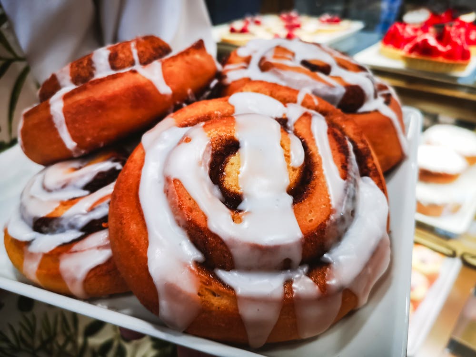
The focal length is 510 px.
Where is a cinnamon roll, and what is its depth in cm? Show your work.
Position in the image: (252, 217)
Endpoints: (111, 233), (385, 202)
Apparent span = √((385 − 111)² + (233 − 202)²) = 276 px
Actual span ≈ 13.4 cm
Depth = focal length × actual span ÷ apparent span = 510 × 13.4 ÷ 276 = 24.8 cm
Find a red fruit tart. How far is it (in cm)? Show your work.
Position in the image: (438, 52)
Endpoints: (403, 56), (469, 49)
Apparent span = √((469 − 403)² + (56 − 49)²) = 66 px
Actual span ≈ 7.1 cm
Depth = focal length × actual span ÷ apparent span = 510 × 7.1 ÷ 66 = 54.9 cm
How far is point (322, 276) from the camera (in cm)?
24.3
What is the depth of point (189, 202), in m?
0.245
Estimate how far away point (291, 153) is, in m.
0.265
